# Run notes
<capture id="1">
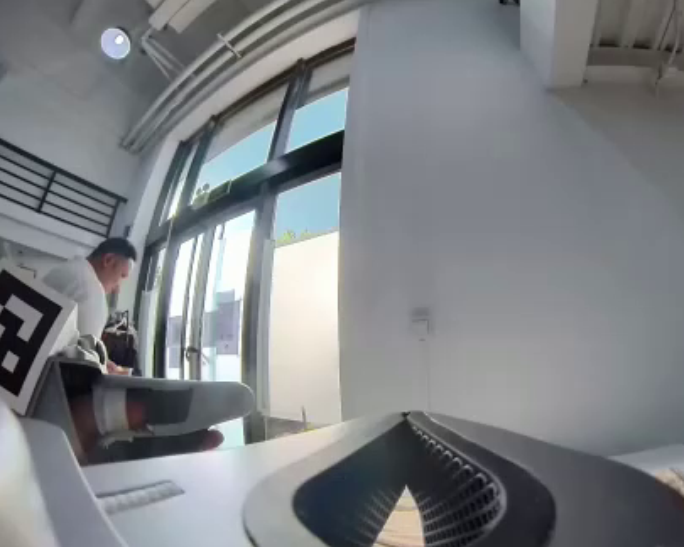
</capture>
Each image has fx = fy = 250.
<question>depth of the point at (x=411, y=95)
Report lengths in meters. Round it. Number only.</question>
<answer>1.3</answer>
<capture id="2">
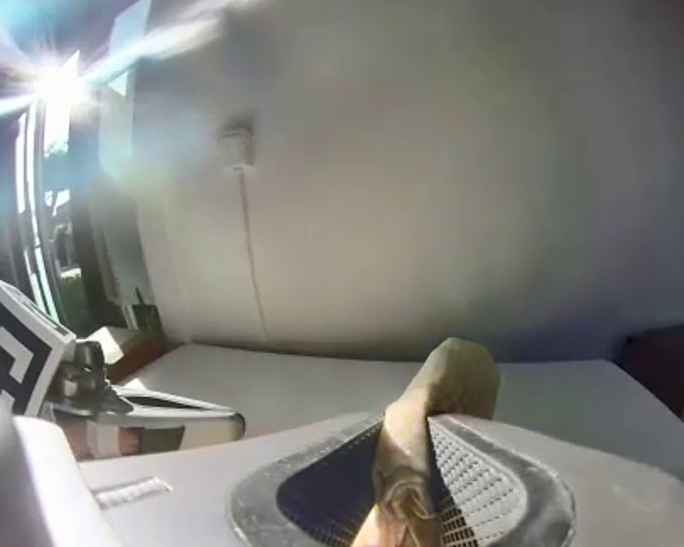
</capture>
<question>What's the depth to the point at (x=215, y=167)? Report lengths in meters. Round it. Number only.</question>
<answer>0.6</answer>
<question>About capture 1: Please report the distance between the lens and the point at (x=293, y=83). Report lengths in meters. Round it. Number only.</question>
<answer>2.5</answer>
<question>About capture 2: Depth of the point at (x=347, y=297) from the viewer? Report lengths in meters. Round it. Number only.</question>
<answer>0.6</answer>
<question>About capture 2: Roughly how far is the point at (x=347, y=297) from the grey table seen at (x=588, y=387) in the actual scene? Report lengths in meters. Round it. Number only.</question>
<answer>0.6</answer>
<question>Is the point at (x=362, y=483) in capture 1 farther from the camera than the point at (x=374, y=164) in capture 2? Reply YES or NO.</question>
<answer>NO</answer>
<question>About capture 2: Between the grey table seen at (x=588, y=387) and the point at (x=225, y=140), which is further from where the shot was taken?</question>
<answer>point at (x=225, y=140)</answer>
